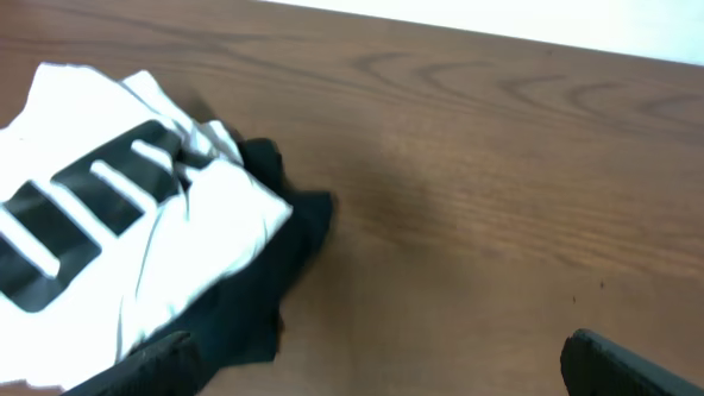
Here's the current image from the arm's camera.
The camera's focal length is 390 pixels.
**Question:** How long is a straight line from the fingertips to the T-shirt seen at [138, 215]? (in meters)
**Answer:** about 0.199 m

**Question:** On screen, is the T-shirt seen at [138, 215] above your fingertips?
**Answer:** yes

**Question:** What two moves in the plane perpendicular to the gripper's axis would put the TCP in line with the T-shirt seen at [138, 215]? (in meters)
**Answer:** 0.145 m left, 0.029 m down

